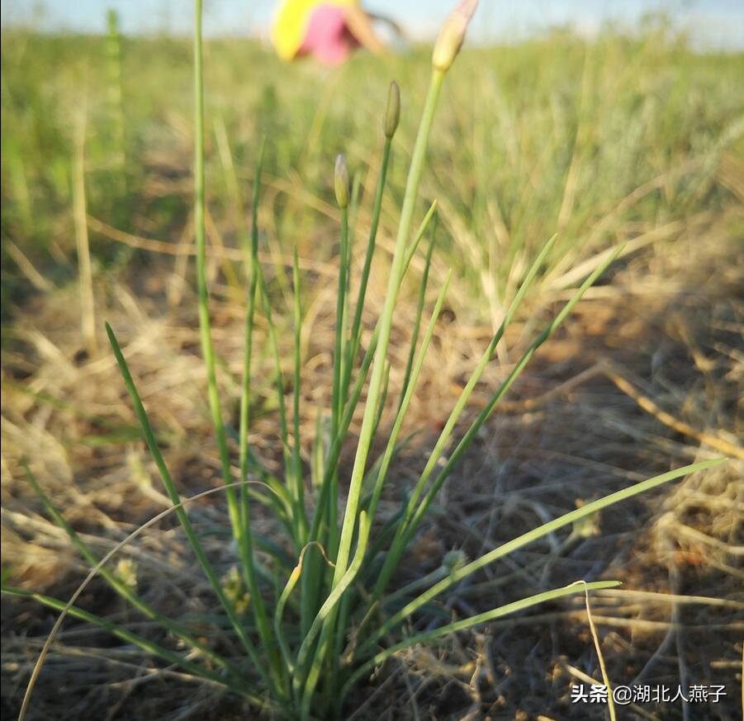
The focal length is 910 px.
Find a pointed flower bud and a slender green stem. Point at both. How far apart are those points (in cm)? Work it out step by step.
Pointed flower bud: at (392, 110), depth ≈ 28.3 cm
Slender green stem: at (387, 330), depth ≈ 28.7 cm
Gap across the image ≈ 6.8 cm
Depth gap = 28.7 - 28.3 = 0.4 cm
Straight-line distance = sqrt(gap across the image^2 + depth gap^2) = sqrt(6.8^2 + 0.4^2) = 6.8 cm
